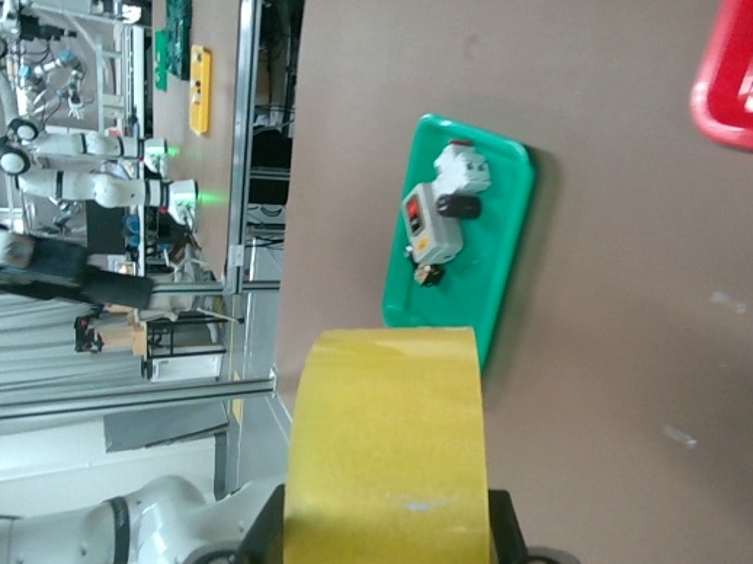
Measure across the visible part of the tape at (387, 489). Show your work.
Actual span ~ 4.7 cm
Edge pixels: (287, 494), (486, 494)
Span in the image = 486 - 287 = 199 px
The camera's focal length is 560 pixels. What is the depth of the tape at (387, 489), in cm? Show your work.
Depth = focal length * actual span / span in the image = 560 * 4.7 / 199 = 13.2 cm
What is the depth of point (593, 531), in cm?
58.8
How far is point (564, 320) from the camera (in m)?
0.613
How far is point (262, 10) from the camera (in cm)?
177.3
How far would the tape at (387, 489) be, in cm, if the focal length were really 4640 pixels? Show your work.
Depth = focal length * actual span / span in the image = 4640 * 4.7 / 199 = 109.6 cm
